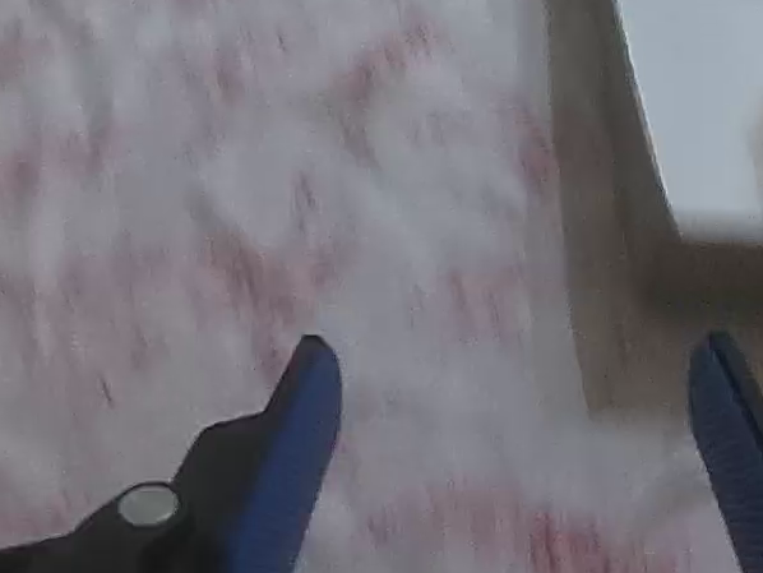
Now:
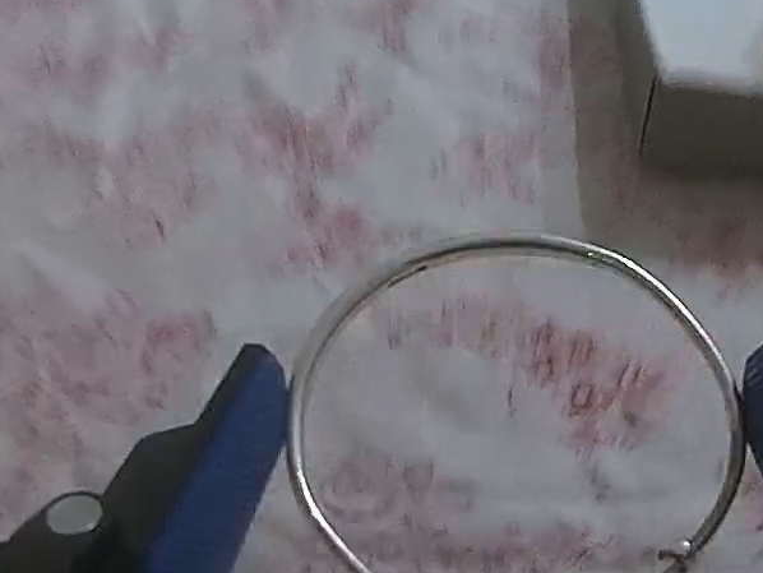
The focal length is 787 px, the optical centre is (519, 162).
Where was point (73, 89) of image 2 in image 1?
[2, 204]
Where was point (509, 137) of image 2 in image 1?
[492, 268]
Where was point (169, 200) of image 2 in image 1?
[115, 358]
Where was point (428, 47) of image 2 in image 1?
[394, 146]
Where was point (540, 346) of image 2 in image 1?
[540, 535]
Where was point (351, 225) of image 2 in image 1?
hidden
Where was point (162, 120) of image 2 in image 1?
[100, 248]
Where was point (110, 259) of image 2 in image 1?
[58, 434]
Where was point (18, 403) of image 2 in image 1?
out of view
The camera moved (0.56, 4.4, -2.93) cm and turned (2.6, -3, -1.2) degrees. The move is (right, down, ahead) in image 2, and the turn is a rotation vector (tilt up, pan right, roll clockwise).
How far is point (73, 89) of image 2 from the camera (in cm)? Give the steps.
Same point in image 1: (2, 204)
Lens distortion: too large to triangulate
Depth ≈ 23.9 cm
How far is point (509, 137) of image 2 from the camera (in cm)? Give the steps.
Same point in image 1: (492, 268)
Lens distortion: small
Without the rotation = (492, 268) rotated by (-2.6, 3, 1.2) degrees = (531, 304)
Shift in y = 304 - 137 = 167 px
Pixels from centre = 304 - 162 = 142 px
Depth = (focal length × move down - pixels from centre × move ahead) / shift = (787 × 4.4 - 142 × (-2.93)) / 167 = (3462.8 - (-416.06)) / 167 = 3878.86 / 167 = 23.2 cm
